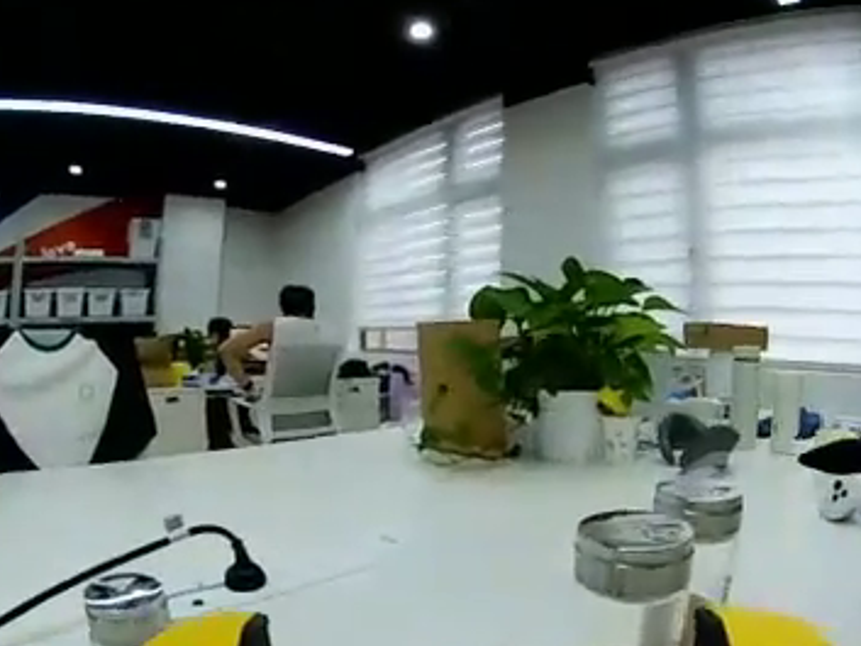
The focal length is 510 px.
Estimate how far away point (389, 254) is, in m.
4.017
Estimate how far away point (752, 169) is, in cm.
208.5
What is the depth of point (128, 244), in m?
3.932
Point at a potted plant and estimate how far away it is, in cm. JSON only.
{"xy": [581, 335], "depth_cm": 86.0}
